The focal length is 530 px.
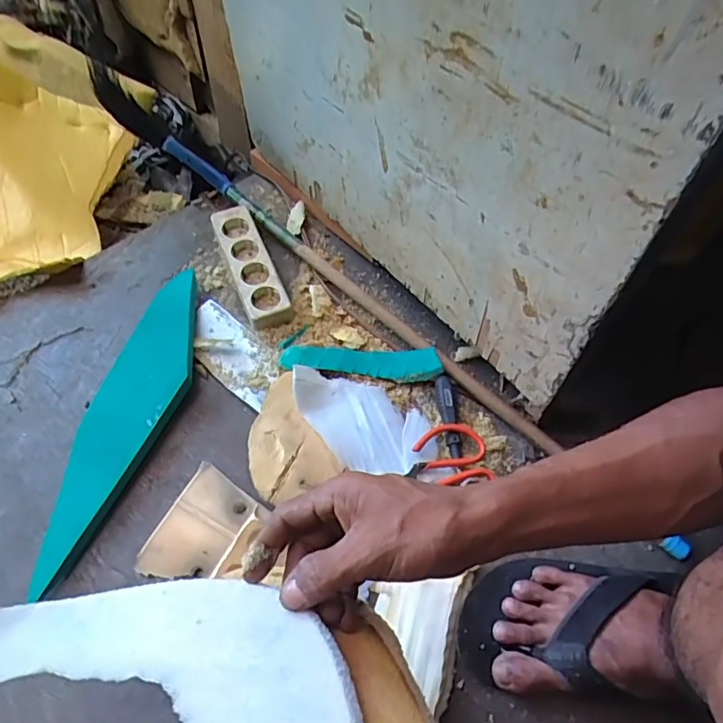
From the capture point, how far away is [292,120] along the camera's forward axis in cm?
67.2

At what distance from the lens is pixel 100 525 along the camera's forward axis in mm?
578

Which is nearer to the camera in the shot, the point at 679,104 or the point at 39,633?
the point at 679,104

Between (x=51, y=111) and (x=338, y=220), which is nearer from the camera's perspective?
(x=338, y=220)

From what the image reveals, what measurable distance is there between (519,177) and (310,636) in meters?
0.37

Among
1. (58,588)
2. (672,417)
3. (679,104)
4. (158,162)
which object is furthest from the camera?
(158,162)

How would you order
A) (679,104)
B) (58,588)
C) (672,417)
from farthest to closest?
1. (58,588)
2. (672,417)
3. (679,104)

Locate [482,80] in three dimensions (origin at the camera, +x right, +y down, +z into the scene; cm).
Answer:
(9.2, -21.2, 39.9)

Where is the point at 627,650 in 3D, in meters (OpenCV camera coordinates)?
(0.235, 0.255, 0.466)

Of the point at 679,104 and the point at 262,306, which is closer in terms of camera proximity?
the point at 679,104

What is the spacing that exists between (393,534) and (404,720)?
0.340 feet

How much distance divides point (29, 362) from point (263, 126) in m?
0.45

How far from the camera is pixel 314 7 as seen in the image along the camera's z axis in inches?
20.20

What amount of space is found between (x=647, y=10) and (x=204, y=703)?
0.45 metres

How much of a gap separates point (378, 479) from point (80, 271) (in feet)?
2.01

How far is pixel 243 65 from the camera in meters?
0.69

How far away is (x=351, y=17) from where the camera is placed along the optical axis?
1.554 ft

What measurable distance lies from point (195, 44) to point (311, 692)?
0.91m

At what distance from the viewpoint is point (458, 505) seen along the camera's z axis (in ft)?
1.02

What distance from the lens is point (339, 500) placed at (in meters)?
0.33

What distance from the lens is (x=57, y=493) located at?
582 mm

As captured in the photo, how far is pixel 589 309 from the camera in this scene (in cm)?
44.9

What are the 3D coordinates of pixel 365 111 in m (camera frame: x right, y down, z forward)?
(0.004, -0.255, 0.538)
